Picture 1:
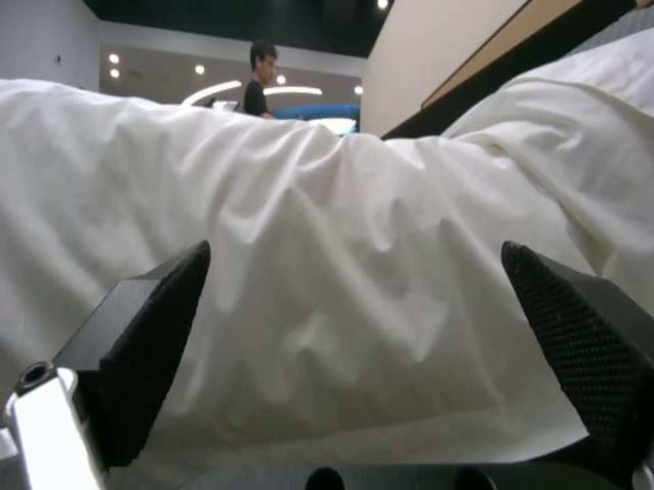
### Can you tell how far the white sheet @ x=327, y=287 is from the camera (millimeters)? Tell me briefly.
It's 277mm away.

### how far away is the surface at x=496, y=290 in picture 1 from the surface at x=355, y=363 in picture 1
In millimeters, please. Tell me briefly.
Just about 127mm.

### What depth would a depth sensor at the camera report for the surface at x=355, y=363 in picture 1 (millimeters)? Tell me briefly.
Estimated at 275mm.

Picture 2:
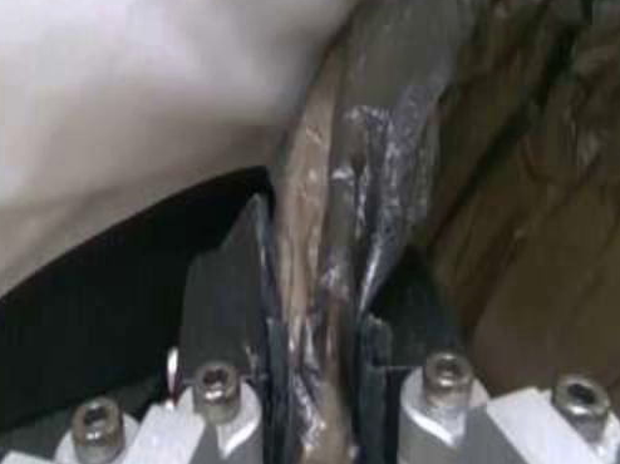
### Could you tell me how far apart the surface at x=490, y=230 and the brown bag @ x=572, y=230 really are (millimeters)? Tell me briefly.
Roughly 25mm.

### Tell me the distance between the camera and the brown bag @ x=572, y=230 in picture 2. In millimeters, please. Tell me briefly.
207mm or so.

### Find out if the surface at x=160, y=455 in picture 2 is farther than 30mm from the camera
yep

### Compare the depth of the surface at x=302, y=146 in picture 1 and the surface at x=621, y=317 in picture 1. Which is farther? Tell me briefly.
The surface at x=302, y=146 in picture 1, it's more distant.

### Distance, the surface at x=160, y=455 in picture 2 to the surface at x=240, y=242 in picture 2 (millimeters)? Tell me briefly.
They're about 49mm apart.

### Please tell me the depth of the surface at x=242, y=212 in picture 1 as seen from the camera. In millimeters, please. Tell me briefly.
279mm, roughly.

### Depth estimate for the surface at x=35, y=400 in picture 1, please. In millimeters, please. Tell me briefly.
It's about 65mm away.

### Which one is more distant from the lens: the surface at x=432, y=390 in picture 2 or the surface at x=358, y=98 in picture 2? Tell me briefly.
The surface at x=358, y=98 in picture 2 is further.

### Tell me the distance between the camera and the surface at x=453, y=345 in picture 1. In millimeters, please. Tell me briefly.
The camera is 278mm from the surface at x=453, y=345 in picture 1.

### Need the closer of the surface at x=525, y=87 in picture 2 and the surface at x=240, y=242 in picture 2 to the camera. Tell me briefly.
The nearer one is the surface at x=240, y=242 in picture 2.

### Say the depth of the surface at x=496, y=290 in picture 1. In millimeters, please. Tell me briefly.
Its depth is about 279mm.

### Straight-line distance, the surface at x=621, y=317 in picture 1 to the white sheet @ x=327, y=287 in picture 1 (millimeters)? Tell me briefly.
Roughly 211mm.

